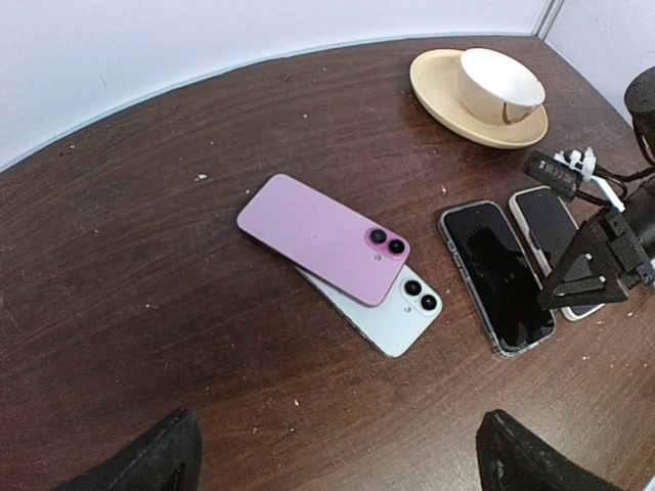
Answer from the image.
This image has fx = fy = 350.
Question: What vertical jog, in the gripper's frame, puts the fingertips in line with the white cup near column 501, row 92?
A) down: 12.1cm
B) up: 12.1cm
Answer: B

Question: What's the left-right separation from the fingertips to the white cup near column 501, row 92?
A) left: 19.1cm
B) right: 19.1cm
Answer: B

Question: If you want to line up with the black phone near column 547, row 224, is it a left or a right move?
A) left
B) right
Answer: B

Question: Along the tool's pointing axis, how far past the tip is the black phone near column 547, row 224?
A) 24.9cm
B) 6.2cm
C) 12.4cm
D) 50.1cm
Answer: A

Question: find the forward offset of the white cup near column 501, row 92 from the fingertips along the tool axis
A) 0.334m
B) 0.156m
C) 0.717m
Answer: A

